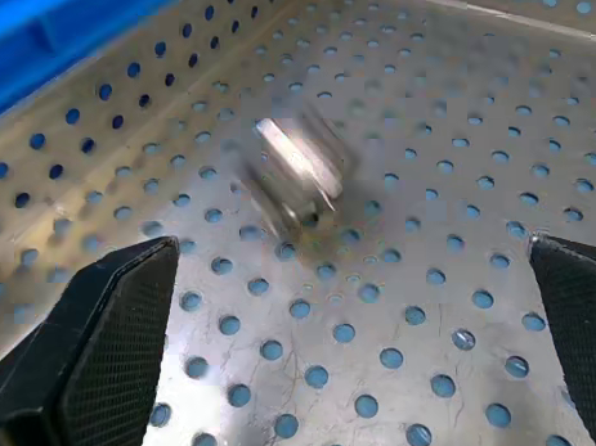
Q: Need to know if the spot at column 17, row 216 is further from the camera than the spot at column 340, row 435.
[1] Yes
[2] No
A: 1
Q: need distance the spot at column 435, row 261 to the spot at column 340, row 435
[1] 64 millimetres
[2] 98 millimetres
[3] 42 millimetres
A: 1
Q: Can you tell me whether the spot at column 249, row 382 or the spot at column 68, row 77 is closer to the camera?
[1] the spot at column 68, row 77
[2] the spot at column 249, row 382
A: 2
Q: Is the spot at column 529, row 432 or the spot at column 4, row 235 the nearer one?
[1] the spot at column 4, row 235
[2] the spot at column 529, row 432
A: 2
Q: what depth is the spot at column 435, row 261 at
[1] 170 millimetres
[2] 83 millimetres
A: 1
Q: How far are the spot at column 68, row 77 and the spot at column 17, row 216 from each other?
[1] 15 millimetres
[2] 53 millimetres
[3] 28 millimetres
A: 2
